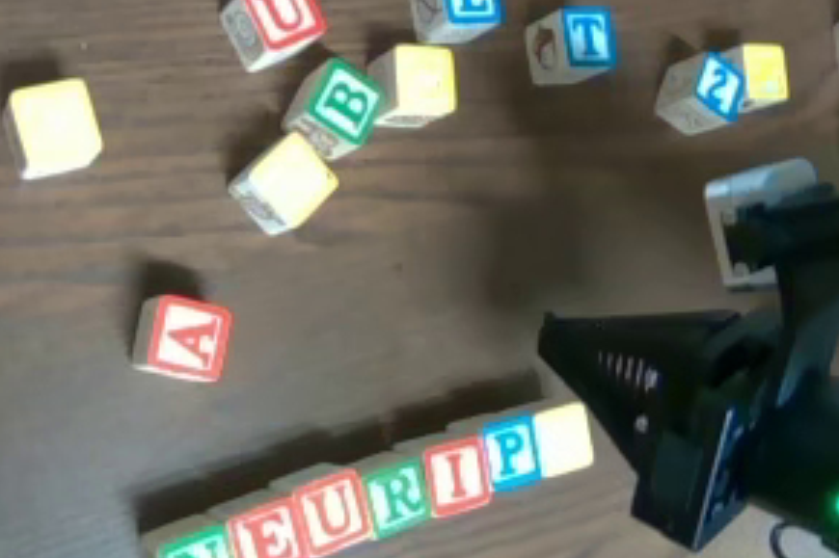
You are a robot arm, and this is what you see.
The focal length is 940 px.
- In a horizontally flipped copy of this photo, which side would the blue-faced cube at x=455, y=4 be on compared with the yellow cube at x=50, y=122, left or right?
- Left
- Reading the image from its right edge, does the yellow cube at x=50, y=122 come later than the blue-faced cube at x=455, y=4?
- Yes
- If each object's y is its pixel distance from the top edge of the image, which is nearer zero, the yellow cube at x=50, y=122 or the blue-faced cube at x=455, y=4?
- The blue-faced cube
